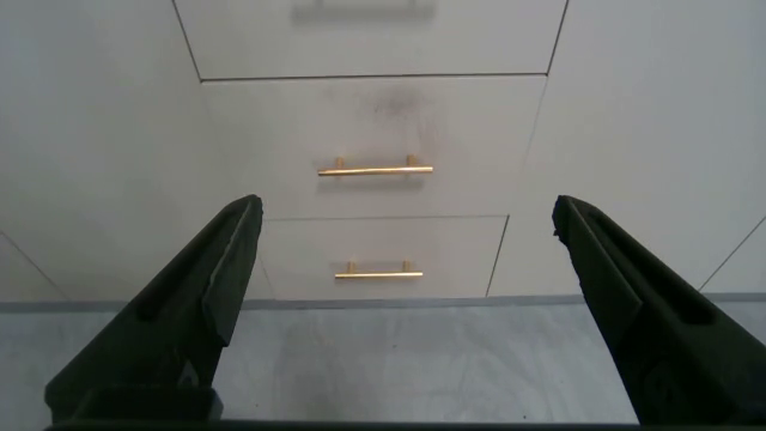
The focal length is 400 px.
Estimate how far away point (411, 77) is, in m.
0.410
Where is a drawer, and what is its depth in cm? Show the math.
Position in the image: (267, 37)
Edge pixels: (188, 39), (555, 39)
Apparent size = 555 - 188 = 367 px
Physical size ≈ 36.1 cm
Depth = focal length * physical size / apparent size = 400 * 36.1 / 367 = 39.3 cm
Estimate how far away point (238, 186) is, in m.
0.505
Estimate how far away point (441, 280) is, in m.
0.649
